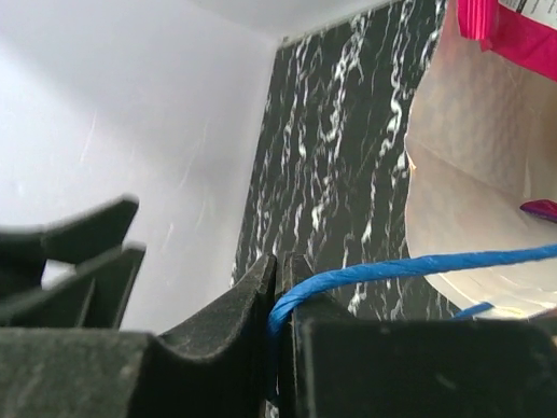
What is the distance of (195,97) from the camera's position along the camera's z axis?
2.860 feet

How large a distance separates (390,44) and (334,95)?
0.130 m

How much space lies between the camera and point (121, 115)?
31.70 inches

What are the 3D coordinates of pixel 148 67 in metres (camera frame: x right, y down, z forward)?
(-0.248, -0.270, 0.820)

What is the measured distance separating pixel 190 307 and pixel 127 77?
0.481 meters

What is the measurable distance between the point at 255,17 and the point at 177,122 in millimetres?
266

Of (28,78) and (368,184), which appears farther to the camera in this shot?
(28,78)

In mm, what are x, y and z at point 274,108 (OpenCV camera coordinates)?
(-8, -211, 891)

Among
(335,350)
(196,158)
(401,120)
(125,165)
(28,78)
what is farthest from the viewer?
(196,158)

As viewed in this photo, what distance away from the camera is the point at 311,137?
75.6 cm

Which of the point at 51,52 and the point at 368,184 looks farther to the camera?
the point at 51,52

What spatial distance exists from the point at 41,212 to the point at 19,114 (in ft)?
0.552

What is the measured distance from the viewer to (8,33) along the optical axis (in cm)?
70.5

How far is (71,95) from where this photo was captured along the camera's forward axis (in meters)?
0.761

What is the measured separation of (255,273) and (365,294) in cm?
48.4

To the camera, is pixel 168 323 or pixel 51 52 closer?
pixel 51 52

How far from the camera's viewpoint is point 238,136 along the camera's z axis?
93.0cm

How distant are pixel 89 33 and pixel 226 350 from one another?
839mm

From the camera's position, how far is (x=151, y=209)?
85.4cm

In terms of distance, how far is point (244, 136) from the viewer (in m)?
0.938

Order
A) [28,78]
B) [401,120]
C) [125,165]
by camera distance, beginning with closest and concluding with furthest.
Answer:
[401,120]
[28,78]
[125,165]

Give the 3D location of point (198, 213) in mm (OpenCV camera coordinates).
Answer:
(-167, 10, 904)

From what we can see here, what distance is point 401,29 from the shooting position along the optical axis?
0.612 metres
